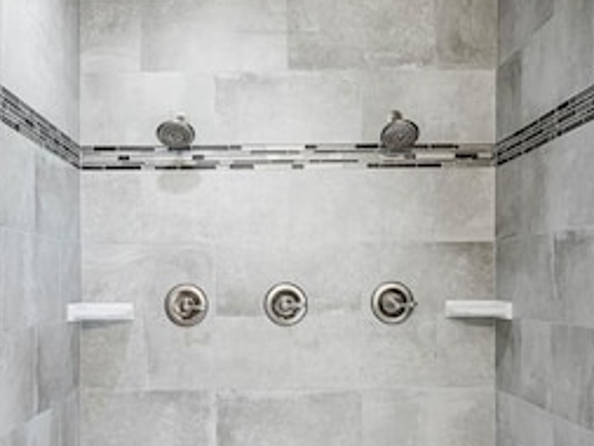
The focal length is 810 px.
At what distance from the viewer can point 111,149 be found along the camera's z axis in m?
3.11

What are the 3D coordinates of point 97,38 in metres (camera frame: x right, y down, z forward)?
(-0.77, -0.70, 3.14)

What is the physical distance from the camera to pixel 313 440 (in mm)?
3076

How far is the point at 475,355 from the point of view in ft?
10.3

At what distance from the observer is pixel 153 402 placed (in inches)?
120

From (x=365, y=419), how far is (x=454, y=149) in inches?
43.3

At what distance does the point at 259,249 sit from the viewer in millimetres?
3109

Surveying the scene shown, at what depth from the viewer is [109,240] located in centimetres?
309

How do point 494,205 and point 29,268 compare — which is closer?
point 29,268

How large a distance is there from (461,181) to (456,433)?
0.97 m

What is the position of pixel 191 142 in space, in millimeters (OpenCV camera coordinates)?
(-400, -299, 3068)

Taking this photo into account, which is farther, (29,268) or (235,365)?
(235,365)

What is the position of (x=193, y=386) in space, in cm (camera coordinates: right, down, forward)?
(-40, 63, 307)

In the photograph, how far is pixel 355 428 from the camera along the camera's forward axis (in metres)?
3.09

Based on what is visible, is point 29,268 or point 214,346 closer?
point 29,268

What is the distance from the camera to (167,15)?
315cm

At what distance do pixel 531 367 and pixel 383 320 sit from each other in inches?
23.7

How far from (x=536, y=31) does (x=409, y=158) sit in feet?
2.15

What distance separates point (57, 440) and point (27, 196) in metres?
0.86

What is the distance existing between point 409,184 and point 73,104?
130cm

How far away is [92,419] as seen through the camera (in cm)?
304
